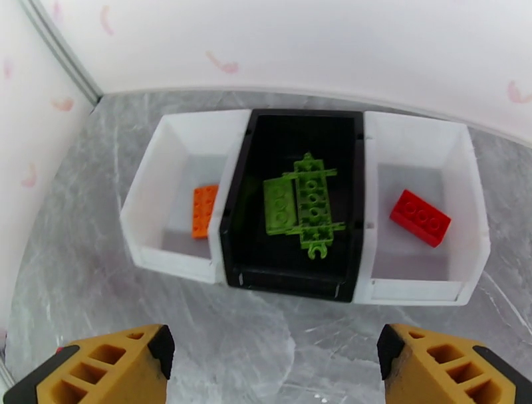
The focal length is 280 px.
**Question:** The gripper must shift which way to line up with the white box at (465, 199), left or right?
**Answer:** right

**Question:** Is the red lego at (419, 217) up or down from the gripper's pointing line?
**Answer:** down

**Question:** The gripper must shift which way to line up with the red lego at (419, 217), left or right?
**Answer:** right

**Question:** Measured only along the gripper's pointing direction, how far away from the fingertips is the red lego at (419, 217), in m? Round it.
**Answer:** about 0.17 meters

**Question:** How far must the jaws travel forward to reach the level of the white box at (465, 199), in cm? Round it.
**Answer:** about 14 centimeters

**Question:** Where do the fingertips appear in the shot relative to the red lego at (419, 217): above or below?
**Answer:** below

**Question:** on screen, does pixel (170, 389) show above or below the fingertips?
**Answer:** below

